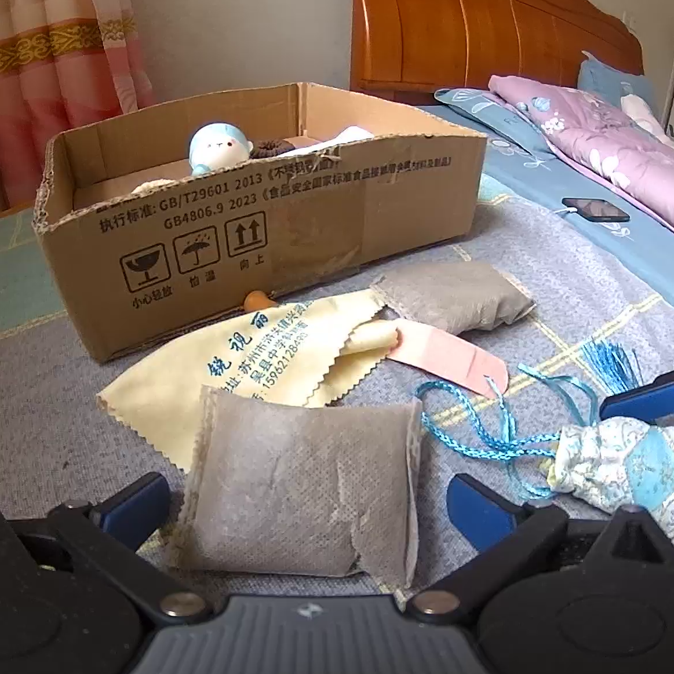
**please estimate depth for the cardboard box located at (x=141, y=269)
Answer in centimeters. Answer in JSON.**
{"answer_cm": 16.9}

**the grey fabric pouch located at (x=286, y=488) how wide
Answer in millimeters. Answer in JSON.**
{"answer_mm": 74}

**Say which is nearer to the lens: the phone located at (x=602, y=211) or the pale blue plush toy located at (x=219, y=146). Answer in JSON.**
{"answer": "pale blue plush toy"}

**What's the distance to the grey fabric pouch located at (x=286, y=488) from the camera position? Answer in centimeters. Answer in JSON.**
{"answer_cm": 12.7}

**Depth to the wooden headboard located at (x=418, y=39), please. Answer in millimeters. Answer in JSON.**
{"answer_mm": 914}

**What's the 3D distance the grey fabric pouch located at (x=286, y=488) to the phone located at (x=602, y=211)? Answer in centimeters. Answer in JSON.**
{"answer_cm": 79.3}

